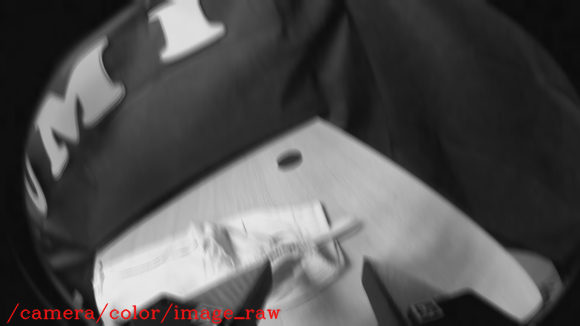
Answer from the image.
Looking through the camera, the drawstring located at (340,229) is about 206 mm away.
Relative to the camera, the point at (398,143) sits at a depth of 612 mm.
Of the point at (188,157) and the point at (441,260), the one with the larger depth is the point at (188,157).
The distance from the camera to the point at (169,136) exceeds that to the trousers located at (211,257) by 187 mm.
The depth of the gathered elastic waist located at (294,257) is 179 mm.
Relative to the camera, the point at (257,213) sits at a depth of 289 mm.
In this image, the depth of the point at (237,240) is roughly 240 mm.
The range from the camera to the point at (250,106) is 443 mm.
